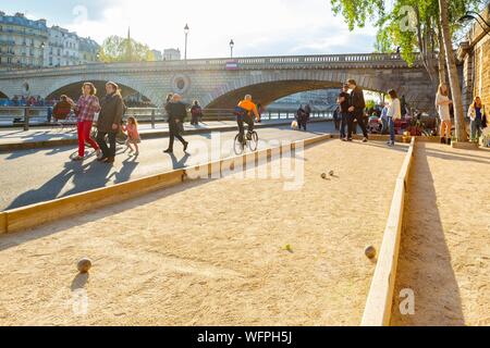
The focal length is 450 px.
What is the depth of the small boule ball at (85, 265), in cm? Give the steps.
Endpoints: (84, 258), (84, 273)
True span ~ 10.4 cm
Apparent span = 273 - 258 = 15 px
Distance = focal length * true span / apparent span = 450 * 10.4 / 15 = 312.0 cm
